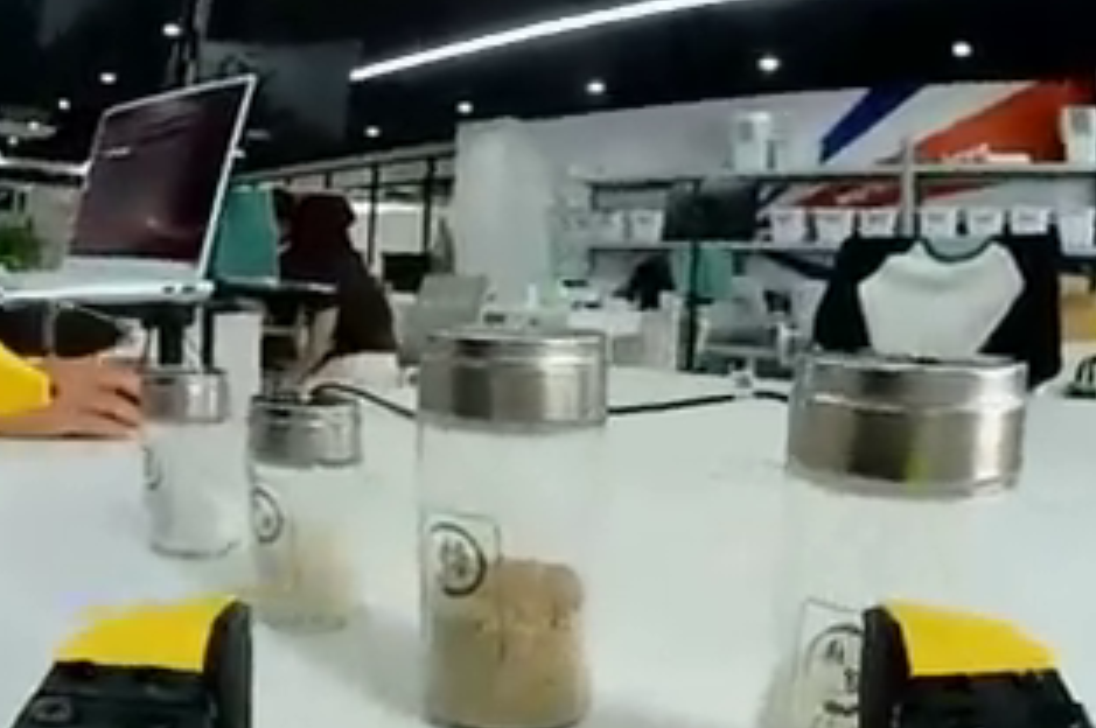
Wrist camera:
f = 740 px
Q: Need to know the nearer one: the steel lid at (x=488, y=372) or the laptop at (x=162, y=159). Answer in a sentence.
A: Of the steel lid at (x=488, y=372) and the laptop at (x=162, y=159), the camera is closer to the steel lid.
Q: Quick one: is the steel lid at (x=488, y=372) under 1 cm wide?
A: nope
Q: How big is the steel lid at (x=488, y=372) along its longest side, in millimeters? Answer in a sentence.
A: The longest side of the steel lid at (x=488, y=372) is approximately 50 mm.
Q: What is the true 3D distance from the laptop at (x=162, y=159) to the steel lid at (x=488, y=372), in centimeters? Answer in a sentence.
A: The segment joining the laptop at (x=162, y=159) and the steel lid at (x=488, y=372) has a length of 79.0 cm.
